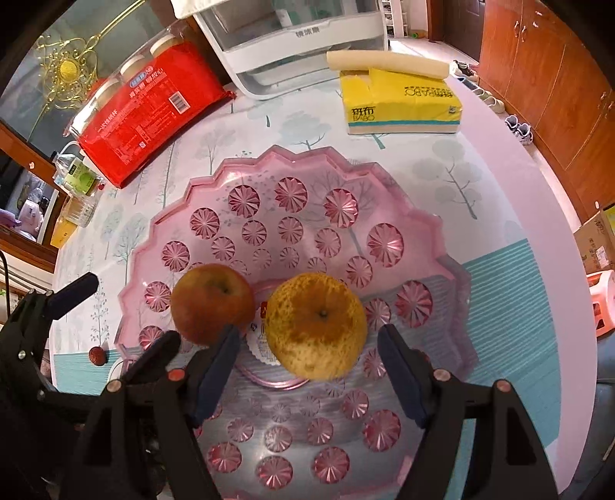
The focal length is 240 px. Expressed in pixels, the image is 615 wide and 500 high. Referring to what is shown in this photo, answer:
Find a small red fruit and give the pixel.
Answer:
(97, 355)

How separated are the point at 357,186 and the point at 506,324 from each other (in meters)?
0.172

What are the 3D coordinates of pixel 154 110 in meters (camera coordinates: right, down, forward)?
(-0.265, -0.266, 0.273)

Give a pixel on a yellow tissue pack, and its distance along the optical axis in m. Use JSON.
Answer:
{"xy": [404, 104], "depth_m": 0.184}

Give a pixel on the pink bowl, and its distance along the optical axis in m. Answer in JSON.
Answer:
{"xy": [431, 231], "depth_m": 0.122}

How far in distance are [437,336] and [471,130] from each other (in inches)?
10.26

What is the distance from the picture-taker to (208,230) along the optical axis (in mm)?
199

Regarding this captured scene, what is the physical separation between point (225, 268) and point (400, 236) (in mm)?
129

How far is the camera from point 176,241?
19.3cm

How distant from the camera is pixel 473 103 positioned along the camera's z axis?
21.6 centimetres

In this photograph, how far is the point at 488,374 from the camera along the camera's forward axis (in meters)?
0.136

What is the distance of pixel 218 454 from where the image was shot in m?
0.128

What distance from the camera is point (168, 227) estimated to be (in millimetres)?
187

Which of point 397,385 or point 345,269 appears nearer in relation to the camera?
point 397,385

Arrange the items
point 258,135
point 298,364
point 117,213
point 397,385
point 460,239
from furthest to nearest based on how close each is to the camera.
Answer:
1. point 117,213
2. point 258,135
3. point 460,239
4. point 298,364
5. point 397,385

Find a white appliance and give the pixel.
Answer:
(300, 50)

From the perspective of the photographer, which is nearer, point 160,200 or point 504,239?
point 504,239

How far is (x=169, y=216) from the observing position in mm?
185

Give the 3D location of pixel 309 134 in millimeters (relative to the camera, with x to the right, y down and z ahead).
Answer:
(2, -158, 255)

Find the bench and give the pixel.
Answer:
[511,200]

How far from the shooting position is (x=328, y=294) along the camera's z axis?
0.454 feet

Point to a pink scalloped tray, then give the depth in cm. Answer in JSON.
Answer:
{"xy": [371, 191], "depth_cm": 14.5}

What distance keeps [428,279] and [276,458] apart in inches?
6.40
